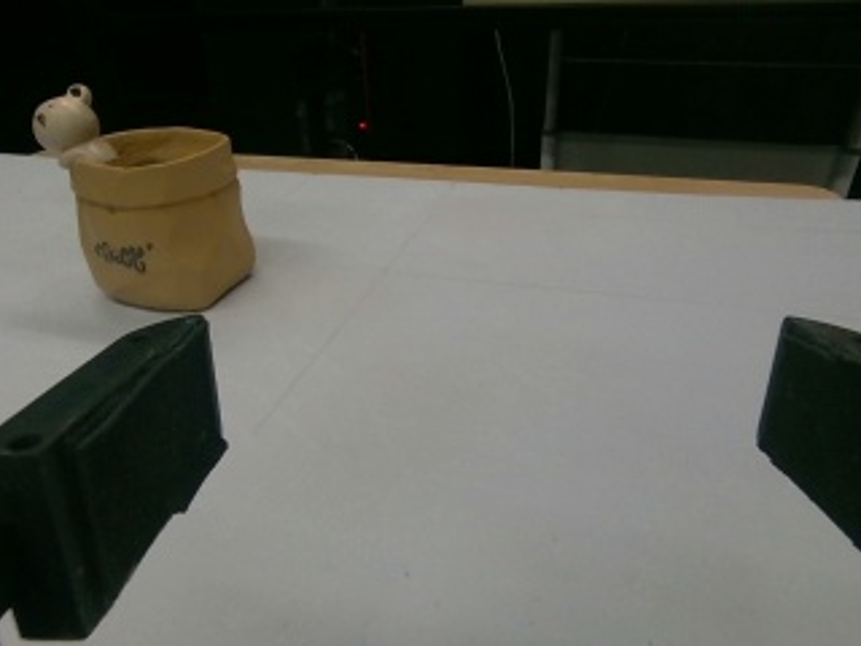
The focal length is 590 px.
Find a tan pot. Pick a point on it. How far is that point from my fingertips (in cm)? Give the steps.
Where the fingertips would meet: at (486, 356), depth ~ 11.2 cm
Tan pot: at (165, 235), depth ~ 27.6 cm
Ahead = object depth - fingertip depth = 27.6 - 11.2 = 16.4 cm
Right of the fingertips ~ -13.9 cm
Down from the fingertips ~ -4.8 cm
Straight-line distance = sqrt(ahead**2 + right**2 + down**2) = sqrt(16.4**2 + (-13.9)**2 + (-4.8)**2) = 22.0 cm
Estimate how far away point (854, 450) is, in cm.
7.4
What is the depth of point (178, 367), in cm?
8.2
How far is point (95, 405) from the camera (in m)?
0.066
